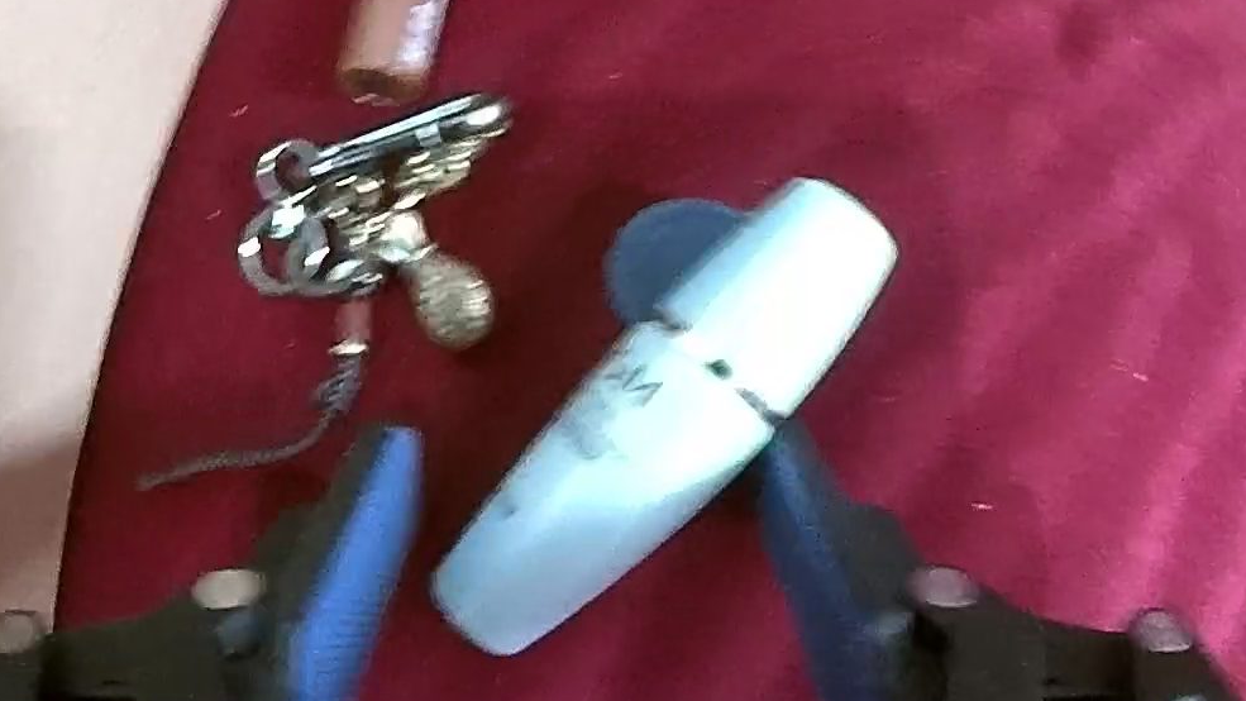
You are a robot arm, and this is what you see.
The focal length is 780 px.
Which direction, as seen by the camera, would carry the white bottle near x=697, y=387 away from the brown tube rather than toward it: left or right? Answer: right
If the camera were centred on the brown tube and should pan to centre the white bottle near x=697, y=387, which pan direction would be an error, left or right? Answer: left
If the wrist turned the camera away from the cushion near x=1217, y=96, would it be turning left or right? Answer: left
